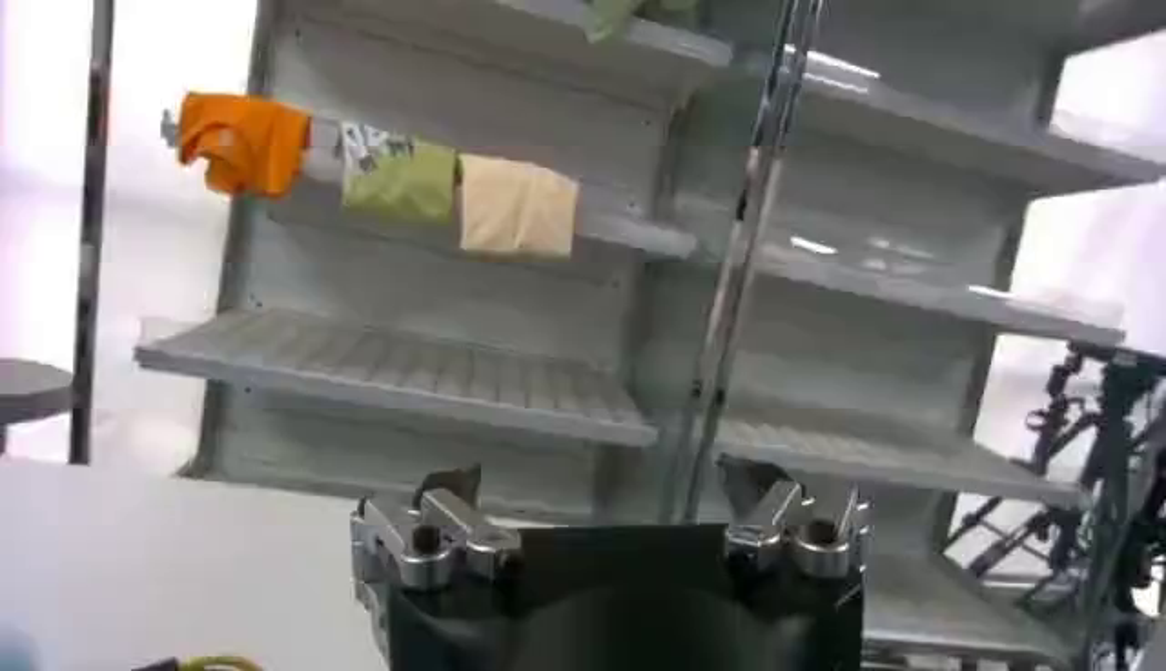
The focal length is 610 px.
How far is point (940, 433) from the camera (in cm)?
159.7
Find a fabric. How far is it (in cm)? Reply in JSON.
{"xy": [241, 132], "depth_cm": 93.0}
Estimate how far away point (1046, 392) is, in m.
1.626
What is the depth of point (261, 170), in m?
0.941
